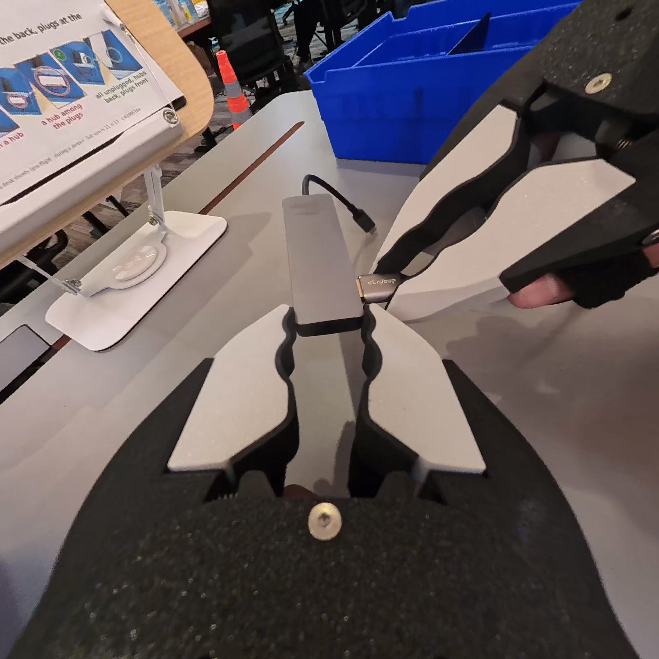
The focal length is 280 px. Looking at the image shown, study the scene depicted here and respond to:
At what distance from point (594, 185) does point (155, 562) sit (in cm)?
14.0

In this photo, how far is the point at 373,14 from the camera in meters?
3.300

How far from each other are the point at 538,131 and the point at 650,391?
0.523 feet

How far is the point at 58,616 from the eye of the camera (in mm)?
42

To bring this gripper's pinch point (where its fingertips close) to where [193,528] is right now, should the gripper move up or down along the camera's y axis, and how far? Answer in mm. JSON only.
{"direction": "down", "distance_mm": 44}

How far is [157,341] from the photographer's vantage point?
28.3 centimetres

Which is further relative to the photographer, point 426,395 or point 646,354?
point 646,354

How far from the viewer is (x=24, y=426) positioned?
262 millimetres

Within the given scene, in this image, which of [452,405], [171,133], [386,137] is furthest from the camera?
[386,137]

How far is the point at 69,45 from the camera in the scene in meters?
0.221

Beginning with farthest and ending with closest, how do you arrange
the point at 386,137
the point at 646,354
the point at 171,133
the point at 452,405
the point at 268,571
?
the point at 386,137, the point at 171,133, the point at 646,354, the point at 452,405, the point at 268,571

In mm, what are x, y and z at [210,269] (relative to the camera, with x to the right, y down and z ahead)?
(-142, -71, 330)

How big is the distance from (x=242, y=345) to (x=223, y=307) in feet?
0.676

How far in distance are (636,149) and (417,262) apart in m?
0.182

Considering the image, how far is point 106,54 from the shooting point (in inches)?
9.27

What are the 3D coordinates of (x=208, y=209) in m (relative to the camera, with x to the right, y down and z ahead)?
(-0.183, -0.181, 0.419)

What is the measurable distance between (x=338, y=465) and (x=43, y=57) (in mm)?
375

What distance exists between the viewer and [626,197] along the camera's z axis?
77 mm

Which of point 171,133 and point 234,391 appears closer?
point 234,391

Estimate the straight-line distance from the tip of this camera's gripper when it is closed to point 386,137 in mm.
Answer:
306

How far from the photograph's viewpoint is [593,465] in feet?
0.481

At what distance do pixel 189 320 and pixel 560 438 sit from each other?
0.315 m

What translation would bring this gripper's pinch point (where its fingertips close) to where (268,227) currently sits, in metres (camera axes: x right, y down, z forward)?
(-0.076, -0.120, 0.208)

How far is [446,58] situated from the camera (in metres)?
0.244

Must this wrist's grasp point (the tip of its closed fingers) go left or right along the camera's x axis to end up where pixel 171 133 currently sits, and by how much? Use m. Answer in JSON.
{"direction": "left", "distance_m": 0.143}

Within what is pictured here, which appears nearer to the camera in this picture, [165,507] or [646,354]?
[165,507]

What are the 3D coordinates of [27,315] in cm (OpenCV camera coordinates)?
(-40.8, -1.8, 37.4)
